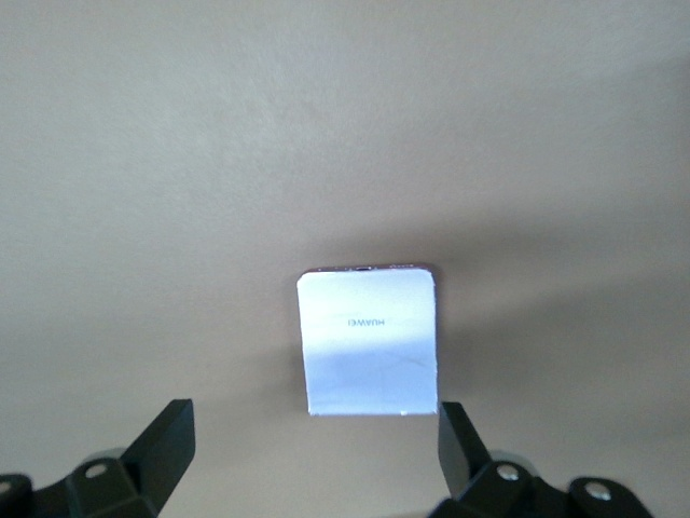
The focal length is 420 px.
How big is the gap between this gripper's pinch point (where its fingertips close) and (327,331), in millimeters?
71

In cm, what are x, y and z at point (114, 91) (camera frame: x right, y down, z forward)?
(-13.0, -9.4, 23.0)

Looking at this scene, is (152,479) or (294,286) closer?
(152,479)

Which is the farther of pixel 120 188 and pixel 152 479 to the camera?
pixel 120 188

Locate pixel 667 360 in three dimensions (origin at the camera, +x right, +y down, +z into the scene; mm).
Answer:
(186, 58, 239)

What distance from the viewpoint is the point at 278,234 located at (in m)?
0.239

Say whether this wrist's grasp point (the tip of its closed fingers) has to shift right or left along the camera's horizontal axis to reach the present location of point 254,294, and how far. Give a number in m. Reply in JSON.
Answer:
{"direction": "left", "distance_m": 0.044}

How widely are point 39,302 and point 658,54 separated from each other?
375mm

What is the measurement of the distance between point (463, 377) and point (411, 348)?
0.141 ft

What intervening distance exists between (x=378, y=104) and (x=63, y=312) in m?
0.226

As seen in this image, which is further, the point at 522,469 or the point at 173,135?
the point at 173,135

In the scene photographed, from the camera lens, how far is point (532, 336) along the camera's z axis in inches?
9.49

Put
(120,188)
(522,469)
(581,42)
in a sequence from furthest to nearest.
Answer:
(120,188) → (581,42) → (522,469)

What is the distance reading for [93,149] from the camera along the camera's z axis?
0.774 ft

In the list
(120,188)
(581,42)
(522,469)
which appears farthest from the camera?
(120,188)

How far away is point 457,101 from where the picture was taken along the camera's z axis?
22.2 cm

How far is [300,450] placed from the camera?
261 millimetres

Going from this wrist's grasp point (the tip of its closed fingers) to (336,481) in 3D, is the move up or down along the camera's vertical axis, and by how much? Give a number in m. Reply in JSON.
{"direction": "down", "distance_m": 0.080}

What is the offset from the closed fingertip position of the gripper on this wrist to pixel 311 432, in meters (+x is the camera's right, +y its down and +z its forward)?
(-0.012, 0.047, 0.094)

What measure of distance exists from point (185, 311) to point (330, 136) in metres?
0.133

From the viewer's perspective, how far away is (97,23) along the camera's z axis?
0.224 metres

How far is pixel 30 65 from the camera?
23.0 centimetres

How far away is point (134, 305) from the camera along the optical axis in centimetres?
25.0

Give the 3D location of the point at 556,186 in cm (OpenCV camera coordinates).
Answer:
(11.4, -4.1, 22.7)

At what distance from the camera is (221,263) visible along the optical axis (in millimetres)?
243

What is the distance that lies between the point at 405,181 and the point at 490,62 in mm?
76

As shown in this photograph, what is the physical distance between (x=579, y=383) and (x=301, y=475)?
0.588ft
